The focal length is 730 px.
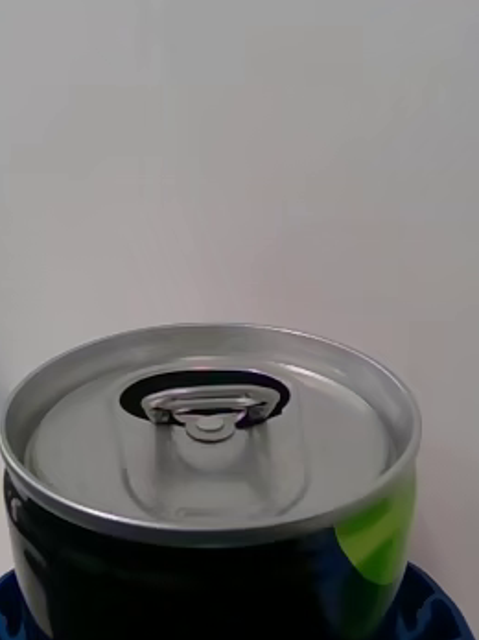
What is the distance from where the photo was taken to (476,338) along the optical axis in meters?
0.354

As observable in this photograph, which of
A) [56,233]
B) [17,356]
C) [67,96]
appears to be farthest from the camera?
[17,356]

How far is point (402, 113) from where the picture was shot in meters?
0.339

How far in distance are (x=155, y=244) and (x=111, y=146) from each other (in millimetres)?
80

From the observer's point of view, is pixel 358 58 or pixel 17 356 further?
pixel 17 356

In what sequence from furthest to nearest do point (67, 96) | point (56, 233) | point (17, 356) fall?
1. point (17, 356)
2. point (56, 233)
3. point (67, 96)

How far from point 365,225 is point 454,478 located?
5.72 inches

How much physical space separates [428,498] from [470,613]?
0.246 feet

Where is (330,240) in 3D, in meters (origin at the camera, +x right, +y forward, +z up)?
(0.050, 0.404, 0.044)

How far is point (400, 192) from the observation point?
356 mm

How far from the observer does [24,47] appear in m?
0.588

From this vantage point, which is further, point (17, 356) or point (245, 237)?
point (17, 356)

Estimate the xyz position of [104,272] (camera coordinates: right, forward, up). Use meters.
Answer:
(-0.117, 0.622, 0.041)

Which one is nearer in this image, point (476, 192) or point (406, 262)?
point (476, 192)

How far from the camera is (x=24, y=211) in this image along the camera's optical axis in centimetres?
70.2

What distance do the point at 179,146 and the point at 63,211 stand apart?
19.9 cm

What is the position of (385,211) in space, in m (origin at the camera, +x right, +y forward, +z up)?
(0.073, 0.367, 0.054)

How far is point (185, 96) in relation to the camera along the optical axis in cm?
45.4

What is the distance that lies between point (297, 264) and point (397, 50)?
0.140 m

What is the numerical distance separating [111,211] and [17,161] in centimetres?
16.3

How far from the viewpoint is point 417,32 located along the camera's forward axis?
31.9 cm

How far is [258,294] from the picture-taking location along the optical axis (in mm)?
469

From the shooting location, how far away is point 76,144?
0.580 meters
